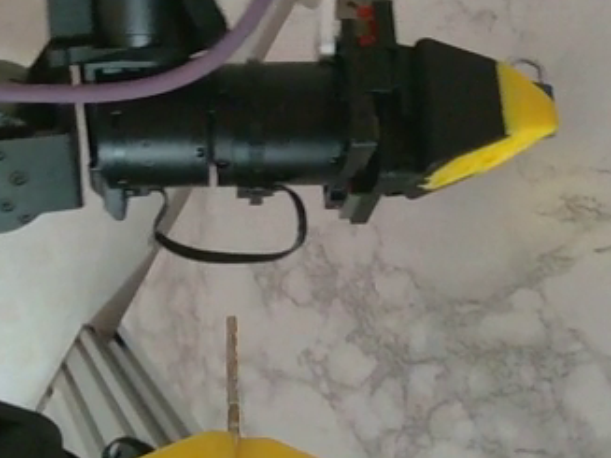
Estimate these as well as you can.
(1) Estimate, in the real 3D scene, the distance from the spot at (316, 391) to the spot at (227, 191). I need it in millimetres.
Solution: 251 millimetres
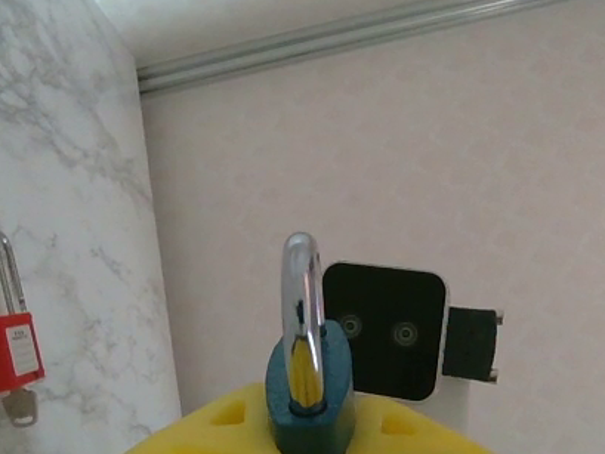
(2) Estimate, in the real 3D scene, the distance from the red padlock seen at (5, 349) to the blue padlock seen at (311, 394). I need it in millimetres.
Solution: 339 millimetres
